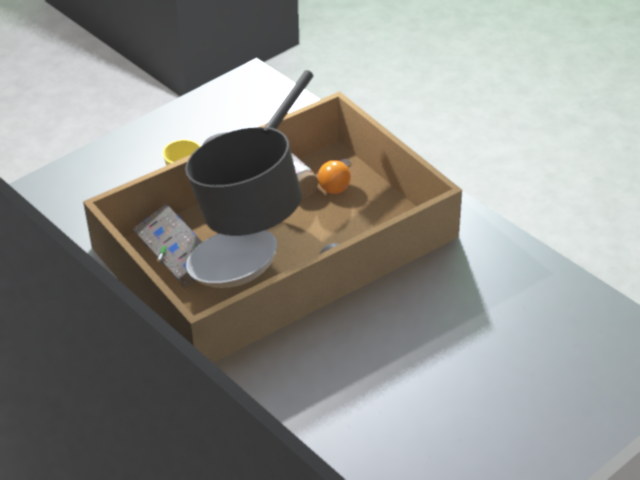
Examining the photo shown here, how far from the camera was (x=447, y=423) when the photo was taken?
217.6 centimetres

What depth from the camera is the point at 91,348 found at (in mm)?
2134

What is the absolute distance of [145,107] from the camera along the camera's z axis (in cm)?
442.6

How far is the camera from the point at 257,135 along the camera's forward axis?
248.7 centimetres

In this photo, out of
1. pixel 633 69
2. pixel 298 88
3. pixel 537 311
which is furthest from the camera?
pixel 633 69

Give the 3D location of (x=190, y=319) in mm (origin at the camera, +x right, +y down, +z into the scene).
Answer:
(-221, 136, 2202)

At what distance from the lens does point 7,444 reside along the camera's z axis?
9.483ft

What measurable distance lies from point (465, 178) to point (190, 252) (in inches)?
72.32

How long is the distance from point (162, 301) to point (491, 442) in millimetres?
623

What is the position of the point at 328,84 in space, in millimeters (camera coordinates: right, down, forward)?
(30, -544, 4507)

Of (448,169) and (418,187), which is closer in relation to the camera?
(418,187)

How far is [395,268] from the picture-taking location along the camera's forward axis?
8.062ft

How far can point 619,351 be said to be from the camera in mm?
2291

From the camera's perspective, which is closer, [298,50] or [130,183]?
[130,183]

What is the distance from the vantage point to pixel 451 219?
2.477 meters

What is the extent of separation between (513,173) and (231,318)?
2057 millimetres

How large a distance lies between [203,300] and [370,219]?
388 mm
